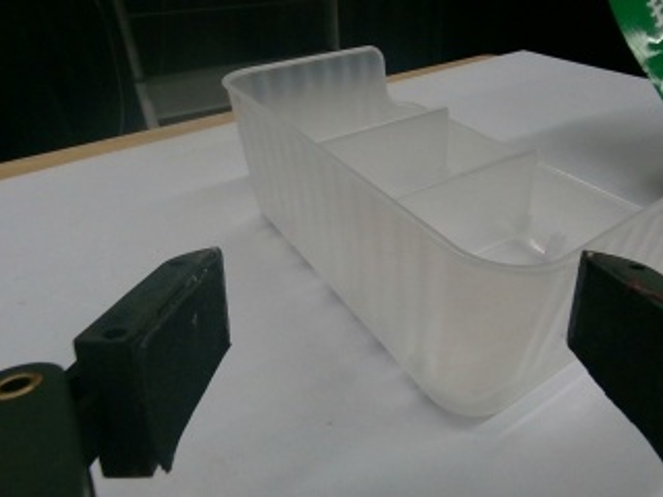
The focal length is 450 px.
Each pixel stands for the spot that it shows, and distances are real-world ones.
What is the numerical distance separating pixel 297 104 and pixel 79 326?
18.6cm

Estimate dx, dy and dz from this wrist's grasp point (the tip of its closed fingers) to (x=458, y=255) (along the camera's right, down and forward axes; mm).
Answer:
(21, -5, 17)

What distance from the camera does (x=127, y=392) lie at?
6.6 centimetres

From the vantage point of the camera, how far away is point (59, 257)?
294 mm

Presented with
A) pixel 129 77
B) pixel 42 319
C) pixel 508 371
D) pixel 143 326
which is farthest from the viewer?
pixel 129 77

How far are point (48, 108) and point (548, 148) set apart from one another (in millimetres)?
1579

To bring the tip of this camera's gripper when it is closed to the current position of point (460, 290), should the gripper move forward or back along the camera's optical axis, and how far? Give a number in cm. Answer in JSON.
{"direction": "forward", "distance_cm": 2.5}

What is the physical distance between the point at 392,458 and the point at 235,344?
9.6 centimetres

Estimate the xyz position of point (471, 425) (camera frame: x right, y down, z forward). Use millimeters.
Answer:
(59, 74, 184)

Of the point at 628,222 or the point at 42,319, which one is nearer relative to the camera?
the point at 628,222

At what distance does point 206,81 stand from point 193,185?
1502mm

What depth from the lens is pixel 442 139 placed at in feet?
1.00

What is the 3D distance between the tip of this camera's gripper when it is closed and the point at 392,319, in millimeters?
81

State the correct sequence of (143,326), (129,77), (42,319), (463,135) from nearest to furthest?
(143,326) < (42,319) < (463,135) < (129,77)

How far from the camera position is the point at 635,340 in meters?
0.08

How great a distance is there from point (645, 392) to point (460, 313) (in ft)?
0.23

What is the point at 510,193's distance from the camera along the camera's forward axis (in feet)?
0.83

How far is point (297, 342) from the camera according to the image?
0.23 m

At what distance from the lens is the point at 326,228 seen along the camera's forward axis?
21.8cm

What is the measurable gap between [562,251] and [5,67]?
5.443 feet

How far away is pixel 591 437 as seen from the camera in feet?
0.58

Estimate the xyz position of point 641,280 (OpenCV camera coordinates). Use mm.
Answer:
(57, 6, 79)

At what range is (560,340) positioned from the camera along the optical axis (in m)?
0.17

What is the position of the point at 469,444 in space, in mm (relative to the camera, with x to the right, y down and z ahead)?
(56, 79, 178)

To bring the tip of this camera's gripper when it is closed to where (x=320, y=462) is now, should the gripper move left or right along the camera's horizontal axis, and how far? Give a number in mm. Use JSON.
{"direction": "left", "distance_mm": 20}

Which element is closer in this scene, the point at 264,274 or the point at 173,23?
the point at 264,274

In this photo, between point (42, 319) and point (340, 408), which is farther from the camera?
point (42, 319)
